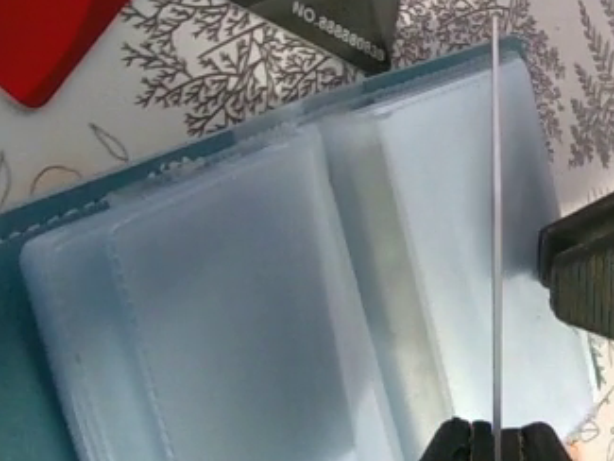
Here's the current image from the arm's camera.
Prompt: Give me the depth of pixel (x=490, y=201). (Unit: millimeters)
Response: Somewhere near 183 millimeters.

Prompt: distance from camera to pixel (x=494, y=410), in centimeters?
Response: I'd estimate 18.1 centimeters.

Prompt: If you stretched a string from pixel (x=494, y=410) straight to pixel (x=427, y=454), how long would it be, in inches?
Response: Roughly 4.1 inches.

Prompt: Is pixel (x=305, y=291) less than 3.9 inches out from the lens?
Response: No.

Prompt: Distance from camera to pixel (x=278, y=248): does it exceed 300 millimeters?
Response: No.

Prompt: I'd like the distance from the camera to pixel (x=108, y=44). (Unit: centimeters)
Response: Around 14.0 centimeters.

